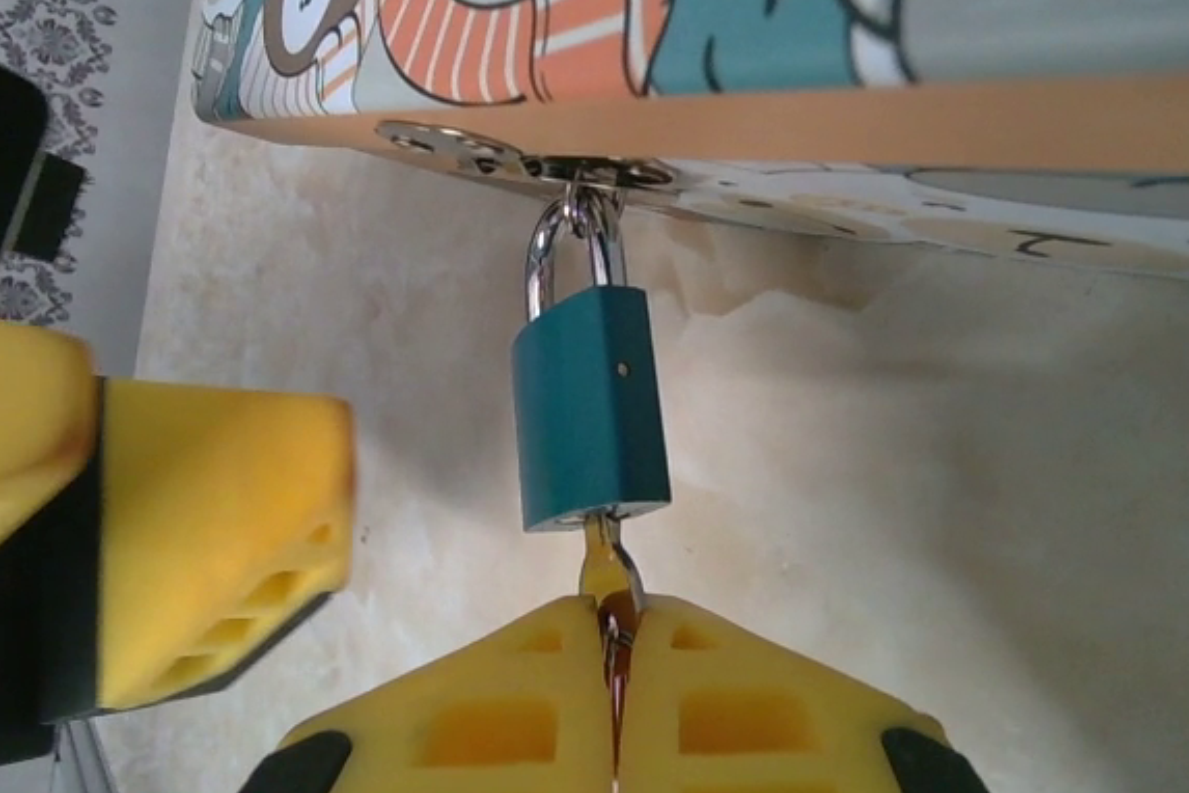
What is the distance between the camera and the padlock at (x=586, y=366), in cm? 9.0 cm
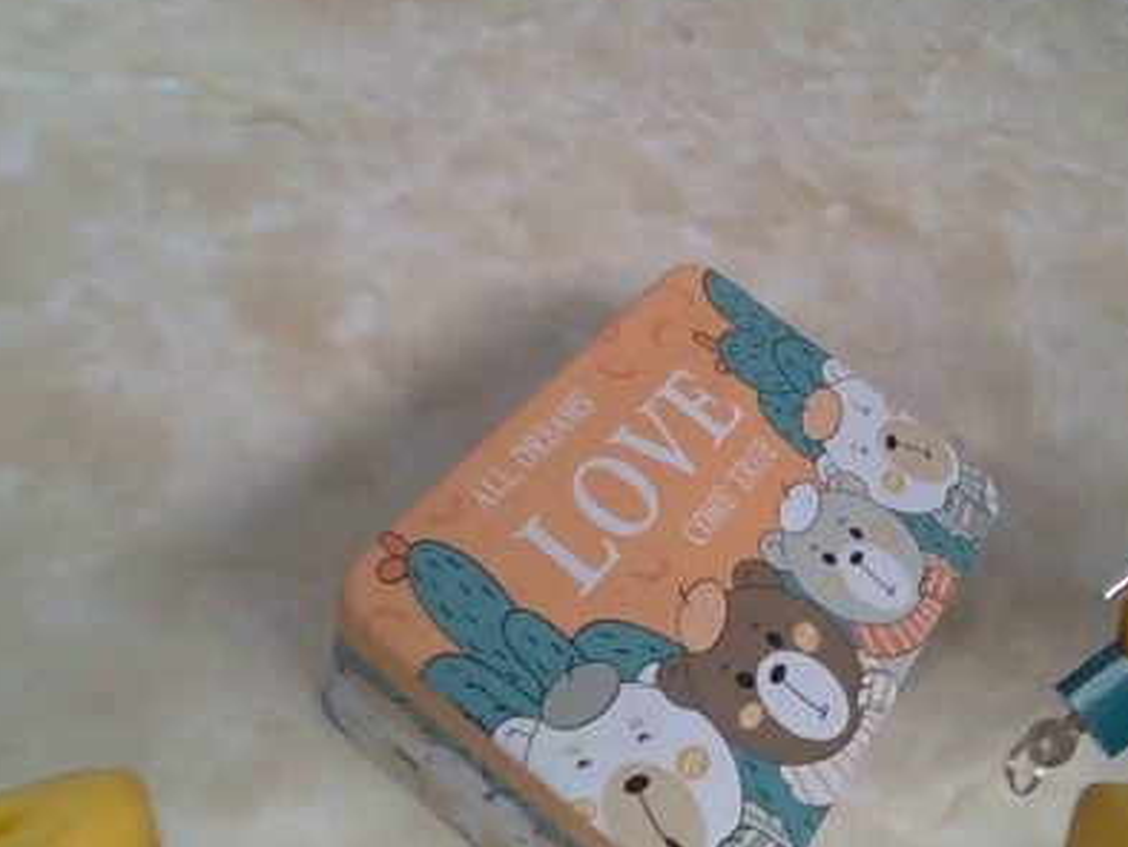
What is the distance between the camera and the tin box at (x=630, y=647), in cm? 28.6 cm
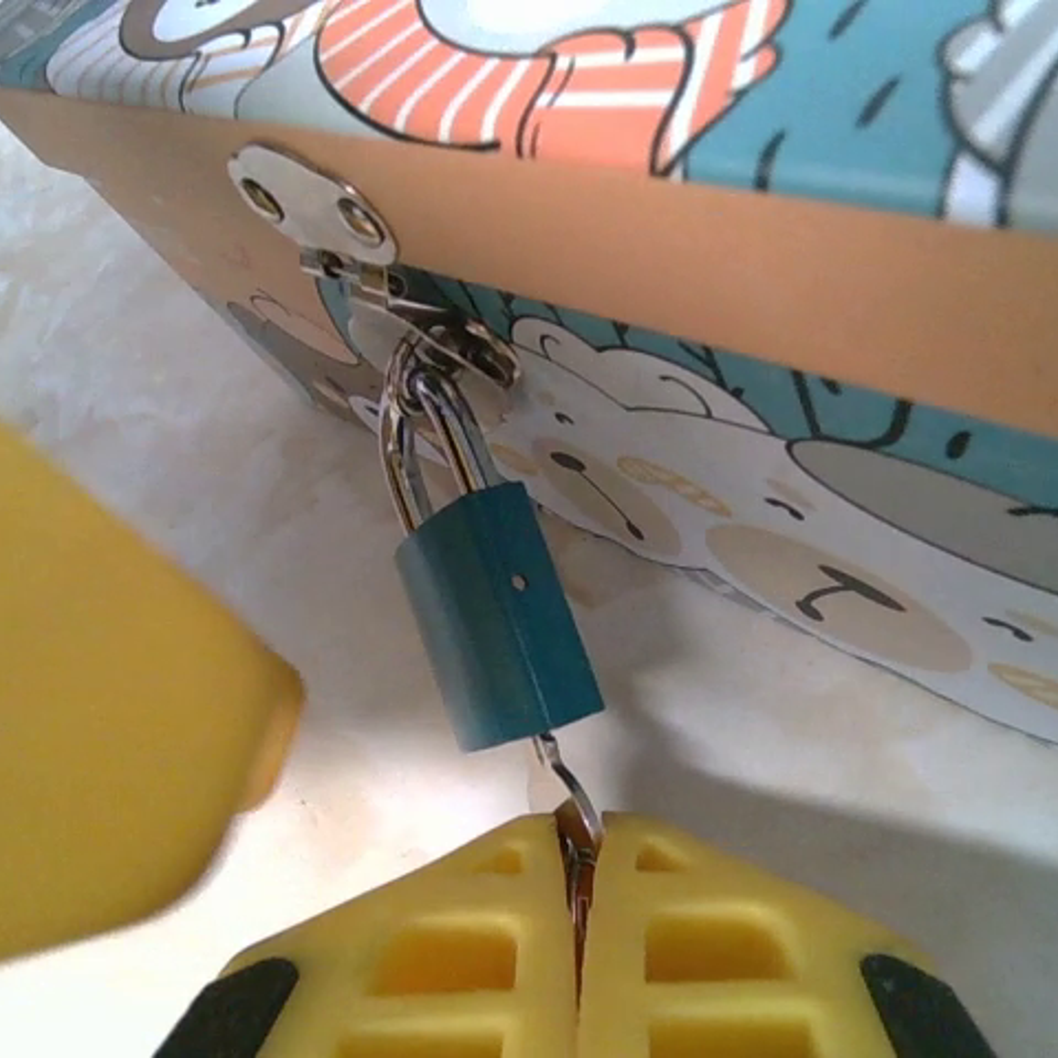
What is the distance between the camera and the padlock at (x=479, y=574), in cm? 8.8 cm
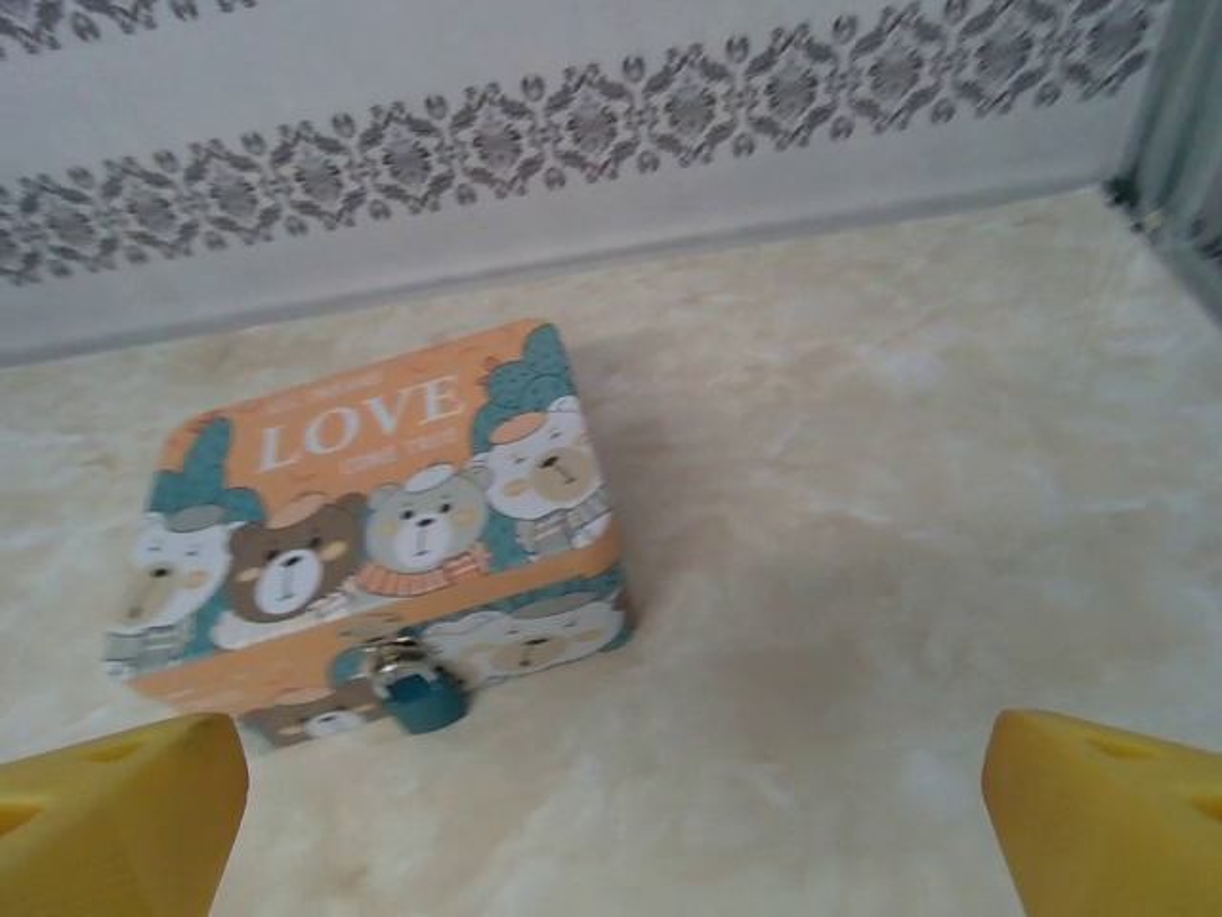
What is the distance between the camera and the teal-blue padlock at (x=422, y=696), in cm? 27.1 cm
